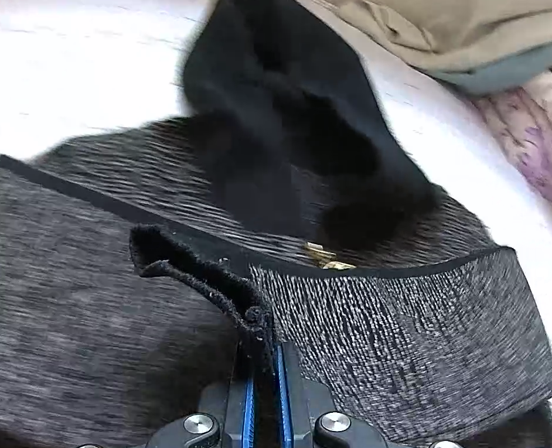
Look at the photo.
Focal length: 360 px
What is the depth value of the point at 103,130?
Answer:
around 246 millimeters
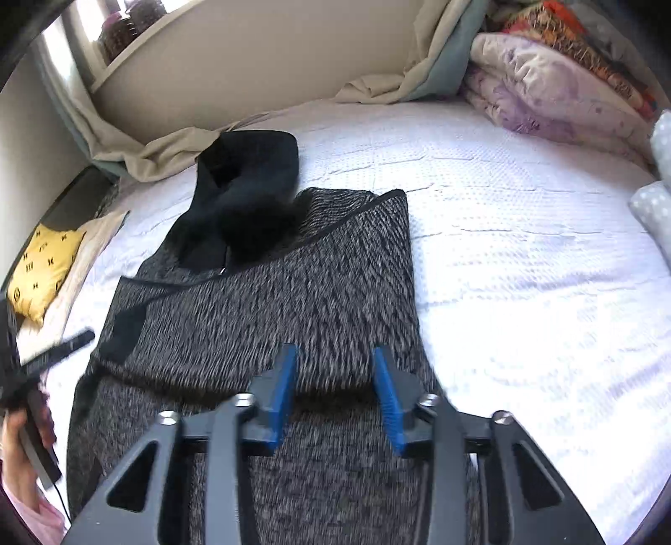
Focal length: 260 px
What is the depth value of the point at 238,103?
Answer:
around 618 millimeters
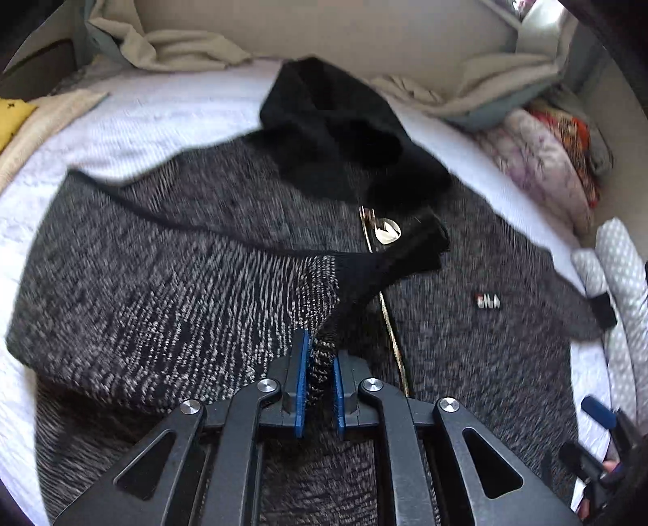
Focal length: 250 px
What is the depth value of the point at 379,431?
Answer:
around 61 millimeters
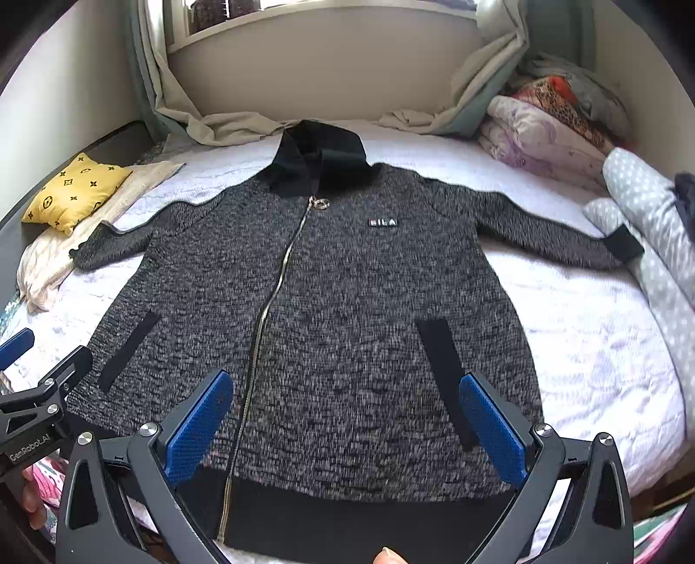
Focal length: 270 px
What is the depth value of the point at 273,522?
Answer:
around 131 millimeters
